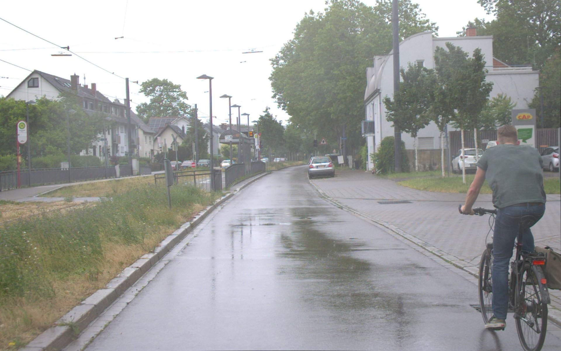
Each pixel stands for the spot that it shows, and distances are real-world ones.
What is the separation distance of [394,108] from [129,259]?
54.6 m

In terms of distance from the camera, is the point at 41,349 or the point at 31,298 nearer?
the point at 41,349

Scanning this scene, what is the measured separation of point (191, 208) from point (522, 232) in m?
16.0

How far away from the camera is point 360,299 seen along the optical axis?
35.6 feet

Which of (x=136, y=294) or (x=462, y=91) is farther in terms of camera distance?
(x=462, y=91)

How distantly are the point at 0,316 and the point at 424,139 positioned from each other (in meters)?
51.8

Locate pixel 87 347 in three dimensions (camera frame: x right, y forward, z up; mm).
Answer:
(-1537, 8047, -1399)

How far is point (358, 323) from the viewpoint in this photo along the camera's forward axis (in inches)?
360

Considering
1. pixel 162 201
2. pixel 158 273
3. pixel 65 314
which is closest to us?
pixel 65 314

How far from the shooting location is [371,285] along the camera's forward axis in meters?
11.6

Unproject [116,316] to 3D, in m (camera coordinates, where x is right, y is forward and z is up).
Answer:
(-1.55, 9.59, -1.37)

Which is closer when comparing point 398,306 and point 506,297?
point 506,297

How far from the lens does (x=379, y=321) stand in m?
9.12

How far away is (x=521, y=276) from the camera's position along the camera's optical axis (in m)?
7.35

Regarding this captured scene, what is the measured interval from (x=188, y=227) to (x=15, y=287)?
1036 centimetres

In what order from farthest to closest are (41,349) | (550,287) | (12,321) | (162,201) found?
(162,201)
(12,321)
(41,349)
(550,287)

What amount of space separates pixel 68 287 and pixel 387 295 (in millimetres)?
3413

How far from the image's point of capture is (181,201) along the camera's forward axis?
2509cm

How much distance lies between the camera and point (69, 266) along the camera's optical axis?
1187cm

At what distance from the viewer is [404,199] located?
32.4 metres

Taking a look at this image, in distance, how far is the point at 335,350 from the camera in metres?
7.93

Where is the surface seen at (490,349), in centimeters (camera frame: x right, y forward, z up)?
(159, 754, -133)

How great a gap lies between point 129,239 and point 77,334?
22.4 ft
